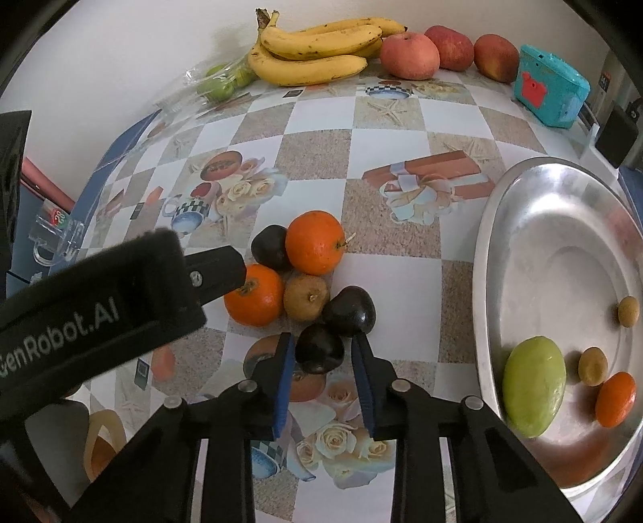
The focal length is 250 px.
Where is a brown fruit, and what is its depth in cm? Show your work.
Location: (307, 297)
Opposite edges: (301, 322), (310, 276)
Size in pixels = √((310 - 301)² + (322 - 276)²) = 47 px
Physical size ≈ 2.5 cm
Depth = focal length · physical size / size in pixels = 250 · 2.5 / 47 = 13.3 cm
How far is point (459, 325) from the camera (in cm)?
12.2
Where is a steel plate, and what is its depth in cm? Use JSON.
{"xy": [518, 225], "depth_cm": 12.3}
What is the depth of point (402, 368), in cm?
12.2
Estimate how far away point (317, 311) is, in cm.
12.7
